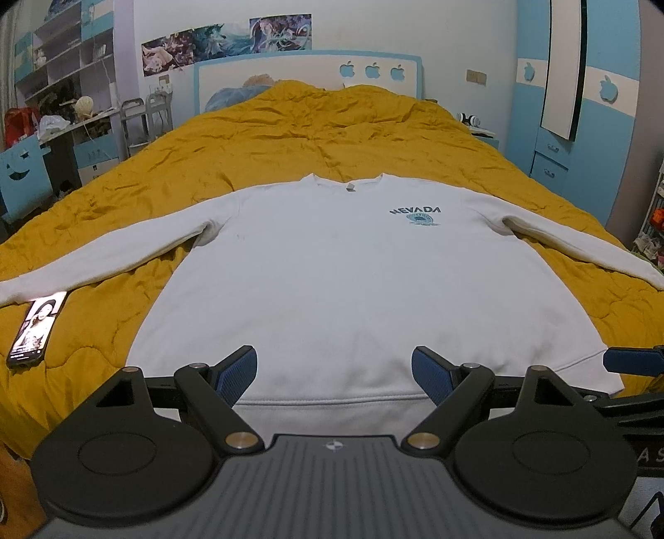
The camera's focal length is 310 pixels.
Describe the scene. A bedroom is seen from above a pair of dark gripper jaws, with a white top laid across a bed with a mustard-yellow cover. A phone with a lit screen lies on the left side of the bed. Behind are blue-and-white furniture, a desk with shelves and colourful pictures on the wall.
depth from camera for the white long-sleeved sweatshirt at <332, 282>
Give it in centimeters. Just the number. 32.8
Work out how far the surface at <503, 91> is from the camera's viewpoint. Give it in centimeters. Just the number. 175.7
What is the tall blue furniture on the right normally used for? It looks like a wardrobe, which is normally used for storing clothes.
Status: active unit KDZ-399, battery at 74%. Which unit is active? The active unit is KDZ-399.
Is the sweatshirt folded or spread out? It is spread out flat with both sleeves stretched to the sides.
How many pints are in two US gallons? 16 US pints
